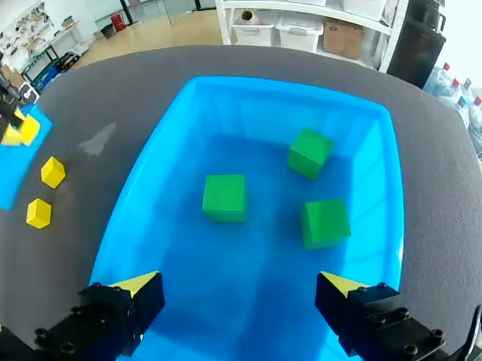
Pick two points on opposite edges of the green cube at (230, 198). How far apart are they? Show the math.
Real size ~ 3.1 cm
Endpoints: (203, 198), (246, 198)
Apparent size = 246 - 203 = 43 px
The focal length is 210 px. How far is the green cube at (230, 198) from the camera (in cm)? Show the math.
Depth = focal length * real size / apparent size = 210 * 3.1 / 43 = 15.1 cm
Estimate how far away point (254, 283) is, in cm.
15.8
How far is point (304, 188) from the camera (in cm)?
18.3
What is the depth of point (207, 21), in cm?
190.2
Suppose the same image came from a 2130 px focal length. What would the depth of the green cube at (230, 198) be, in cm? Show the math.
Depth = focal length * real size / apparent size = 2130 * 3.1 / 43 = 153.6 cm
